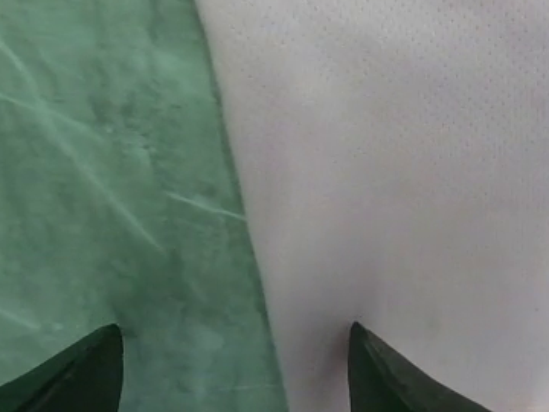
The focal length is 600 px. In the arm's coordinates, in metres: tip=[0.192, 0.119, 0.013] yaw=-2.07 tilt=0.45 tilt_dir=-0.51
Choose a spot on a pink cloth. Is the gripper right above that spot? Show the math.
Pink cloth: at (476, 93)
Going straight down, the gripper lands at: (232, 328)
Error right in the image ≈ 0.054 m
Error up in the image ≈ 0.058 m
Image right, in the arm's axes = (cos(yaw), sin(yaw)) = (cos(-2.07), sin(-2.07)) = (-0.479, -0.878)
Image up, in the arm's axes = (-sin(yaw), cos(yaw)) = (0.878, -0.479)
Move = error right × image right + error up × image up = 0.054 × (-0.479, -0.878) + 0.058 × (0.878, -0.479) = (0.025, -0.075) m
Target = tip + move = (0.192, 0.119) + (0.025, -0.075) = (0.217, 0.044) m
Distance to move = √(0.025² + (-0.075)²) = 0.079 m
Lined up (within 0.02 m)? 0.079 ≥ 0.02, so no
